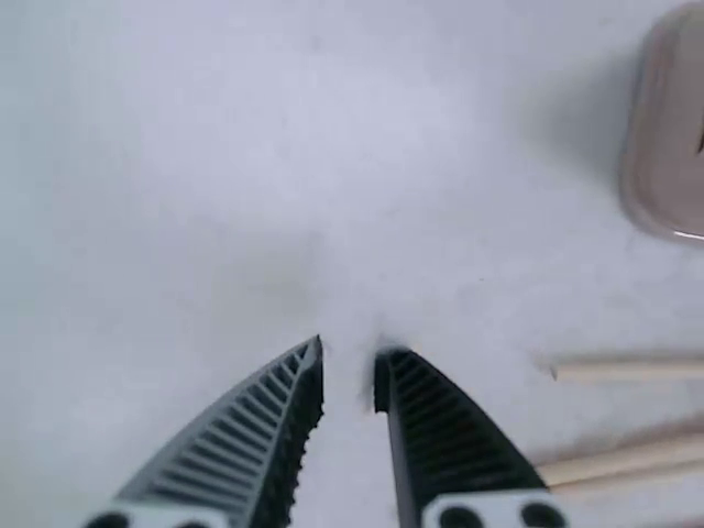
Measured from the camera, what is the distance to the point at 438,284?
5.87 inches

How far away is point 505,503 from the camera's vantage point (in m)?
0.078

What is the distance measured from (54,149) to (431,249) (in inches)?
4.46

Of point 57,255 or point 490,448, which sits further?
point 57,255

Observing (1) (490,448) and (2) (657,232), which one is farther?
(2) (657,232)

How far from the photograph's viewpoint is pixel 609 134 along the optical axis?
14.7 cm

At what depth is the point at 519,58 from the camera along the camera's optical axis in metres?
0.145

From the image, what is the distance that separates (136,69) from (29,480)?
0.129 metres

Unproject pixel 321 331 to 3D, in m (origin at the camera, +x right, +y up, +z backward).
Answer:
(-0.006, -0.022, -0.150)

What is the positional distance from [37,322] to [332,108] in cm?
10.8

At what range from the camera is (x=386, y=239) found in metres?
0.148

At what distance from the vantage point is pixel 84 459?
0.155 metres

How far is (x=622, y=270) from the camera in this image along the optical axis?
0.492 ft

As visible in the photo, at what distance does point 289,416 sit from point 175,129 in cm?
8.9

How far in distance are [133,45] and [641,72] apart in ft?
0.481

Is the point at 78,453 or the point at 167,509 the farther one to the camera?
the point at 78,453

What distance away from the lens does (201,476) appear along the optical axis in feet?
0.288

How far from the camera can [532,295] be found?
0.492 ft

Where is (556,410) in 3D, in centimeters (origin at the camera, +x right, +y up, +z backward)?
(6.5, -4.6, -15.2)

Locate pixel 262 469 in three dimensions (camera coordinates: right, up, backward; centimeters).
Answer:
(-1.4, -3.8, -9.0)

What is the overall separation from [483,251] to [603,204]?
0.038 metres
